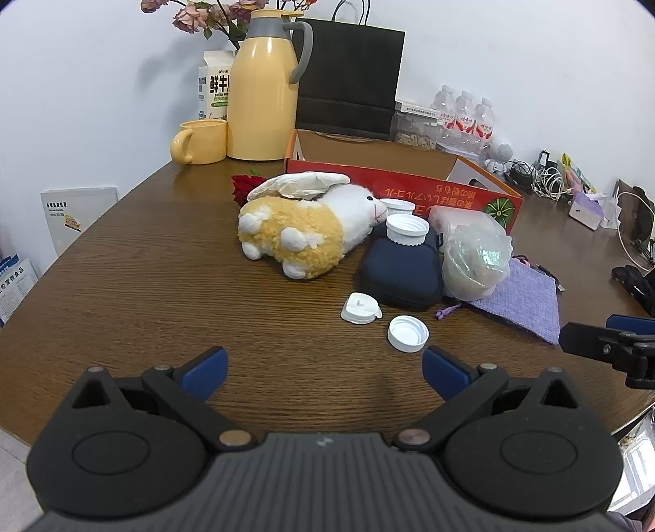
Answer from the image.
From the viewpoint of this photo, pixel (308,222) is 9.2 in away.
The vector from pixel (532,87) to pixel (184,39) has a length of 39.7 in.
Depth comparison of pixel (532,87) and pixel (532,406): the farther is pixel (532,87).
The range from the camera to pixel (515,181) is 29.8 in.
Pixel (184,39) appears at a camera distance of 22.4 in.
